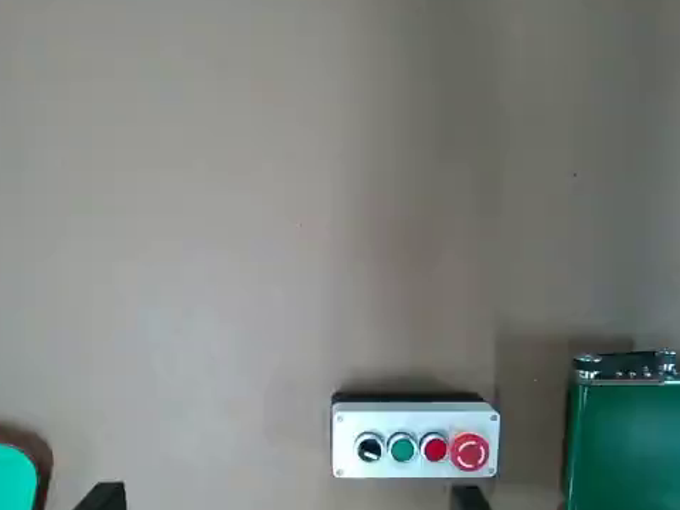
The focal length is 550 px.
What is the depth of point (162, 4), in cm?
55.8
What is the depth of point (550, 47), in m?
0.568
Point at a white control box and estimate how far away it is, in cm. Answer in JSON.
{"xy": [380, 438], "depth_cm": 55.6}
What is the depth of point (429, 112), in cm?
57.6
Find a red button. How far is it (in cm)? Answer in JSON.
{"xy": [471, 448], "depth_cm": 54.6}
